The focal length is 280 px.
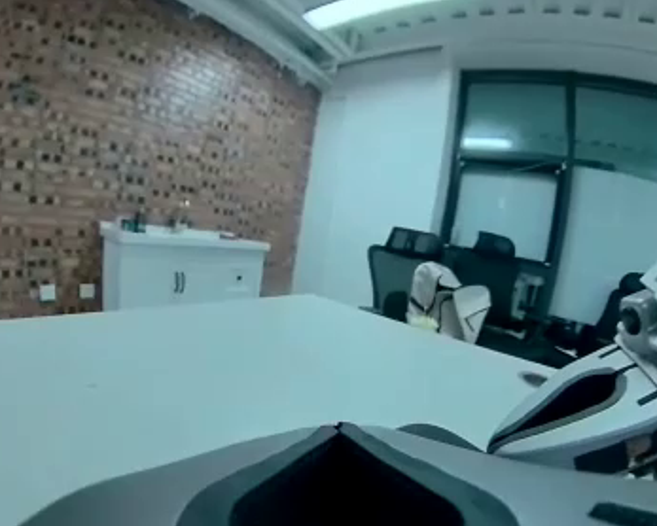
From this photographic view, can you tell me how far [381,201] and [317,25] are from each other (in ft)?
4.78

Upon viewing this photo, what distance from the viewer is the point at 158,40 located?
1.50 meters

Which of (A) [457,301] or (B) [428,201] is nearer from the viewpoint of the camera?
(A) [457,301]

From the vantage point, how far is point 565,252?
5.907ft

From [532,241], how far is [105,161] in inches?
118.67

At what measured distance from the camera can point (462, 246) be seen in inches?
84.34

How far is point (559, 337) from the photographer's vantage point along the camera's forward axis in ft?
5.86

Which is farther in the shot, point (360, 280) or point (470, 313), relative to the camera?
point (360, 280)

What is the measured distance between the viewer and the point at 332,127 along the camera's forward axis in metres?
2.69

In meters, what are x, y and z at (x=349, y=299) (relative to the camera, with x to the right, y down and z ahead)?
(0.188, 0.331, 2.547)

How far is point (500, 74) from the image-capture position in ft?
6.72

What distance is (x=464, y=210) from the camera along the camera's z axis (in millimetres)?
2290

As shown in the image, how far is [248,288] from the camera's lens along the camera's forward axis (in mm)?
1957

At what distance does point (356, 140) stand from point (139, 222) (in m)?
1.91

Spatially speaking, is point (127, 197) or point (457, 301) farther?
point (127, 197)

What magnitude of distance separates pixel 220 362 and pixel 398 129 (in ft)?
8.11

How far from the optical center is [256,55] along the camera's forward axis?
2.12 meters

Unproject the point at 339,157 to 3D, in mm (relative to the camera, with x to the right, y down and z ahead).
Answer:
(106, -995, 2639)

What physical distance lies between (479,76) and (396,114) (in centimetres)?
85.8

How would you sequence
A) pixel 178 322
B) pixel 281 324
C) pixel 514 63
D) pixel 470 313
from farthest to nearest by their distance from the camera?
pixel 514 63 → pixel 470 313 → pixel 281 324 → pixel 178 322

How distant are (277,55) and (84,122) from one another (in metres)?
1.67

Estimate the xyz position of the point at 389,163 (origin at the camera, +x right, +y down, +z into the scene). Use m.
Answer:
(0.510, -0.847, 2.352)

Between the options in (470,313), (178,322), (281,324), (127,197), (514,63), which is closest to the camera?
(178,322)
